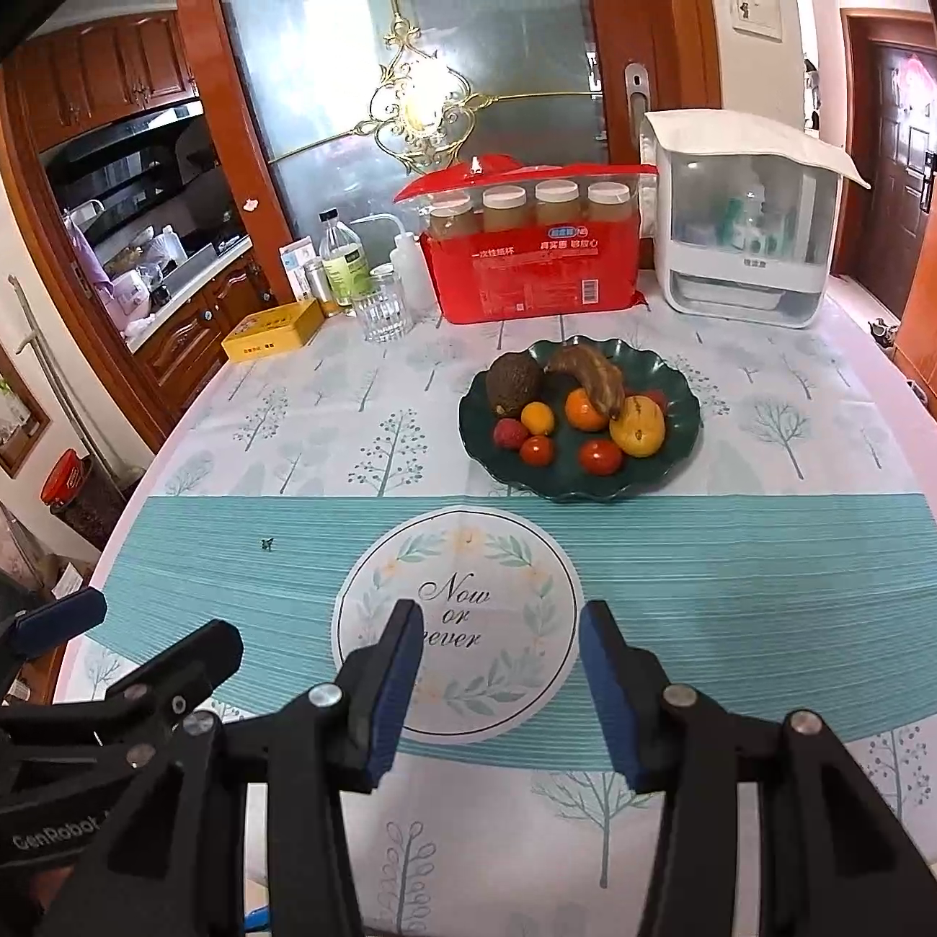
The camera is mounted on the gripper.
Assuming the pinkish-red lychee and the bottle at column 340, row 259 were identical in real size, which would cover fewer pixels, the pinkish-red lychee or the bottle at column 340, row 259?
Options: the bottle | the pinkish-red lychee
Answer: the bottle
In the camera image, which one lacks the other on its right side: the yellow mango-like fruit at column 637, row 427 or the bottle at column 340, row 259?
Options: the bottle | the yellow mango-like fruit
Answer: the yellow mango-like fruit
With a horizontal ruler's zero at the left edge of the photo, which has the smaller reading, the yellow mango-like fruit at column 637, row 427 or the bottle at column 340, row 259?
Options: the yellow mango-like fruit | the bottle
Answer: the bottle
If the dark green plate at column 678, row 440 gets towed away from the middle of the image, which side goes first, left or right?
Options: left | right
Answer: right
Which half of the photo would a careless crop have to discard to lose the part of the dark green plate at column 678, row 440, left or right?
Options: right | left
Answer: right
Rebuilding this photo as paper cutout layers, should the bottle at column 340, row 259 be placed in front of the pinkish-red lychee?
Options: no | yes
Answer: no
